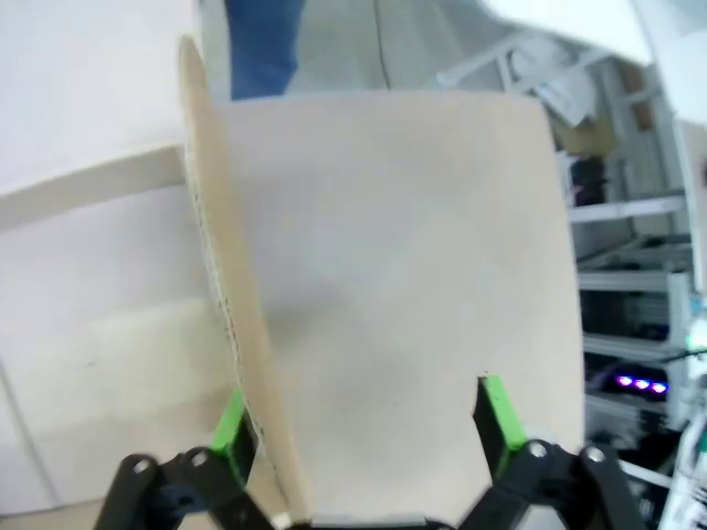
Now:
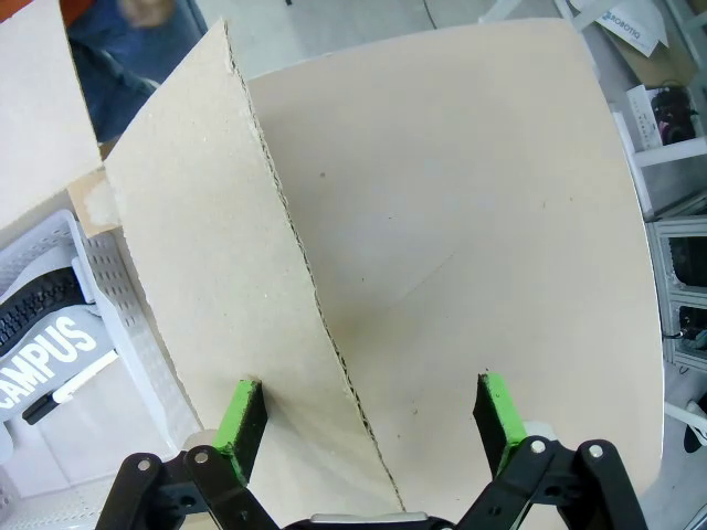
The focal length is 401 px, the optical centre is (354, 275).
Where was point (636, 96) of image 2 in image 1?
[558, 160]
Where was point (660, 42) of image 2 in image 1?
[588, 115]
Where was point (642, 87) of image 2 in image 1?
[564, 153]
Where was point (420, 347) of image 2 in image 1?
[408, 348]
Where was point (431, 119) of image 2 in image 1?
[434, 163]
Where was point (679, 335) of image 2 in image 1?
hidden
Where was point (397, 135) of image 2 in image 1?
[408, 171]
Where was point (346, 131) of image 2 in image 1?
[371, 160]
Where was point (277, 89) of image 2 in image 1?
[320, 112]
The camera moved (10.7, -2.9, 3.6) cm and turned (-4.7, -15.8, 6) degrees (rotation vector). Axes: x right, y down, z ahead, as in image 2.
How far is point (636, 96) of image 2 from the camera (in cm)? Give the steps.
Match in image 1: (558, 160)
Lens distortion: too large to triangulate
Depth by eye ≈ 111.7 cm
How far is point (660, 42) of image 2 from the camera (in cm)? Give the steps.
Match in image 1: (588, 115)
Lens distortion: too large to triangulate
Depth by eye ≈ 108.7 cm
